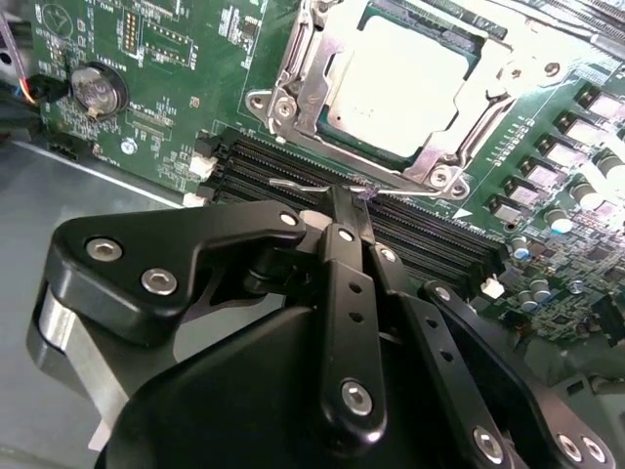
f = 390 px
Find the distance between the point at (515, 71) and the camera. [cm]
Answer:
About 13.2 cm
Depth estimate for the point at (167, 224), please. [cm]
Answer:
About 8.7 cm
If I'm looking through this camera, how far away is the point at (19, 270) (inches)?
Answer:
About 5.6 in
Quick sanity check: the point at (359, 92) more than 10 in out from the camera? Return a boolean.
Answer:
False
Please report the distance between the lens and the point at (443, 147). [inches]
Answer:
About 5.9 in
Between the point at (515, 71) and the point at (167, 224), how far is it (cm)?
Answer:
About 12.4 cm
